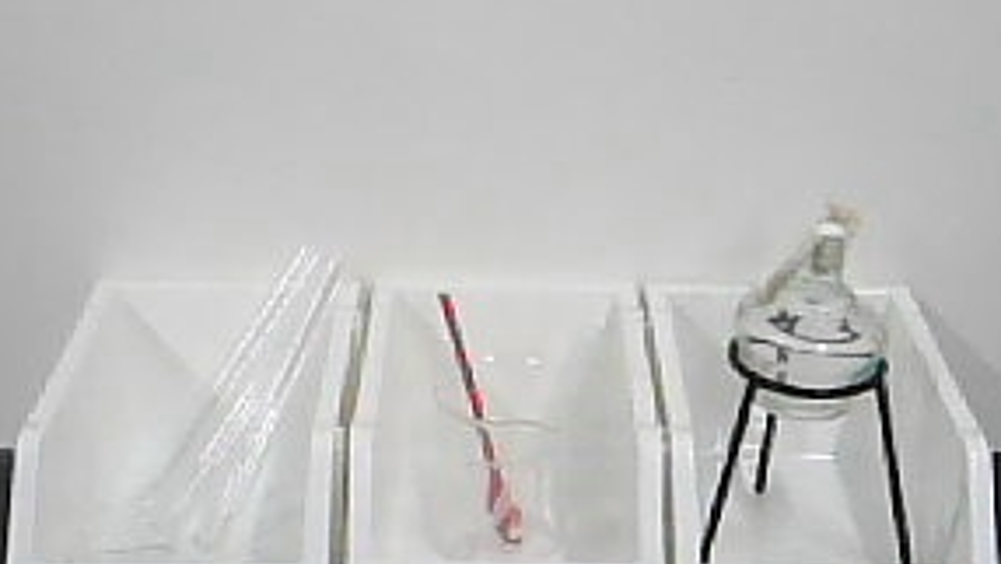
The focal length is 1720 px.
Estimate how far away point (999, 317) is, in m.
1.02
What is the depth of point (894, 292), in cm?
100.1
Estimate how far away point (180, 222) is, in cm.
99.5
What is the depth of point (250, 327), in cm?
99.9
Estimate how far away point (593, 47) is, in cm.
95.3
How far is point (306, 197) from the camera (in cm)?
99.0
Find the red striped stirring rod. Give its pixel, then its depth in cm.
(509, 516), 95.9 cm
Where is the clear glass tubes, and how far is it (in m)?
(253, 411), 0.996 m
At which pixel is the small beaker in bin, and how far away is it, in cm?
(467, 523), 96.7 cm
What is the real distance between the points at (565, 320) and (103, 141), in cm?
28.3
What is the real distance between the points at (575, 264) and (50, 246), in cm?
30.5
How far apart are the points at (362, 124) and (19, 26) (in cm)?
19.5
